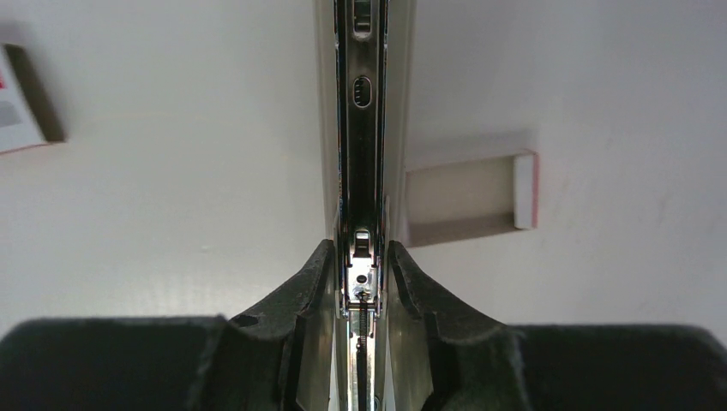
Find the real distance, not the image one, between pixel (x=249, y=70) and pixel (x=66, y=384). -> About 14.7 centimeters
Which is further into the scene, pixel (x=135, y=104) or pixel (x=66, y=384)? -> Pixel (x=135, y=104)
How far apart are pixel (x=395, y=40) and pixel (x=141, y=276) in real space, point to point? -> About 16.5 centimeters
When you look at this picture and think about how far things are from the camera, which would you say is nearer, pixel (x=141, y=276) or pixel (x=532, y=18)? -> Pixel (x=532, y=18)
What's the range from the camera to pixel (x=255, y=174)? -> About 17.0 centimeters
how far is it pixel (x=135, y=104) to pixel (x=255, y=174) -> About 5.8 centimeters
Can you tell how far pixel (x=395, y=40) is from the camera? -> About 14.3 centimeters
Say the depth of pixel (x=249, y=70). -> About 15.6 centimeters
